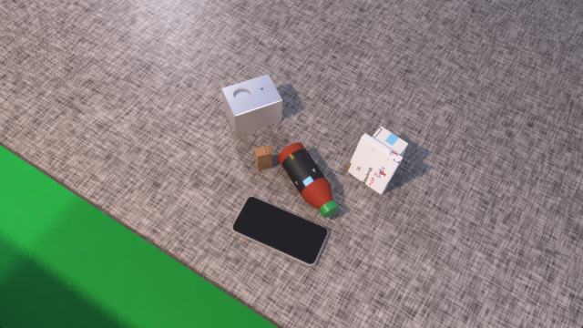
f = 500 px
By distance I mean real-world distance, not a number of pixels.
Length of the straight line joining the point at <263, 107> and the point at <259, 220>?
0.196 m

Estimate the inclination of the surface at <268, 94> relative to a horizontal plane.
1 degree

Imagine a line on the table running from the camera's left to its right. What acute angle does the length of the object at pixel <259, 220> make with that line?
24 degrees

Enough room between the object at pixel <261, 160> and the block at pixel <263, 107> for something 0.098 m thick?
No

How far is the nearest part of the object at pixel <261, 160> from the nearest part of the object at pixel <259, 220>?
0.051 m

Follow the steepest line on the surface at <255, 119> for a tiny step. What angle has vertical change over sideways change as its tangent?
90 degrees

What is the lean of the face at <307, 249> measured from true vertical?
90 degrees

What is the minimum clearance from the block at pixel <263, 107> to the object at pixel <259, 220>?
0.125 m

